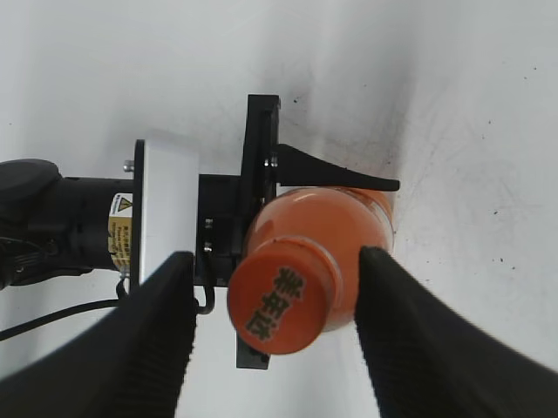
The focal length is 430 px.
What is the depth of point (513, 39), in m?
0.309
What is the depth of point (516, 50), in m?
0.309
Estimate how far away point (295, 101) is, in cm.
35.3
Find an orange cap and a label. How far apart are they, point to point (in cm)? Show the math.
Orange cap: pixel (280, 296), depth ≈ 11.3 cm
Label: pixel (120, 208), depth ≈ 23.6 cm
Offset across the image ≈ 9.0 cm
Depth offset = 23.6 - 11.3 = 12.3 cm
Straight-line distance = √(offset across the image² + depth offset²) = √(9.0² + 12.3²) = 15.2 cm
